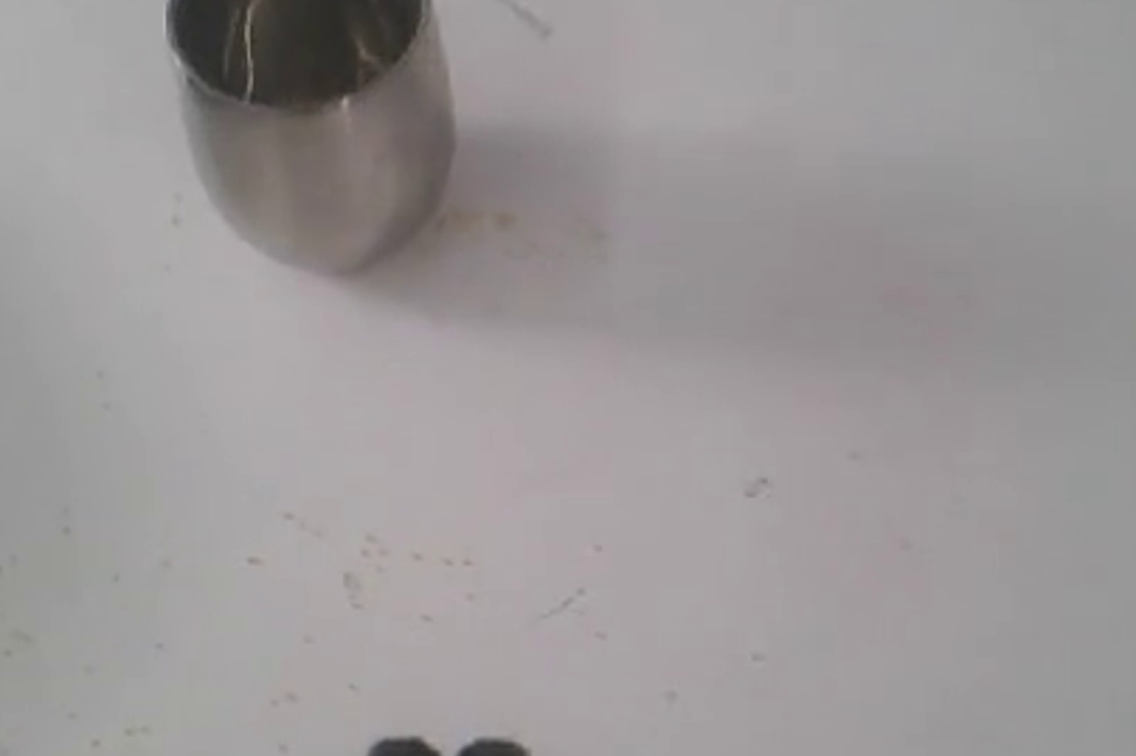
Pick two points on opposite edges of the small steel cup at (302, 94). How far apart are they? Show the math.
True size: about 6.6 cm
Edges: (185, 118), (444, 66)
Apparent size = sqrt((444 - 185)^2 + (118 - 66)^2) = 264 px
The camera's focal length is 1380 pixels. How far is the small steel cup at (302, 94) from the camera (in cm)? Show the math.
Distance from the camera = focal length * true size / apparent size = 1380 * 6.6 / 264 = 34.5 cm
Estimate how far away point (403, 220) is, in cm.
37.7
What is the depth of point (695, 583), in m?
0.355
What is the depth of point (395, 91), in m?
0.338
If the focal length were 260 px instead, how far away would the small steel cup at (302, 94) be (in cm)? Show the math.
Distance from the camera = focal length * true size / apparent size = 260 * 6.6 / 264 = 6.5 cm
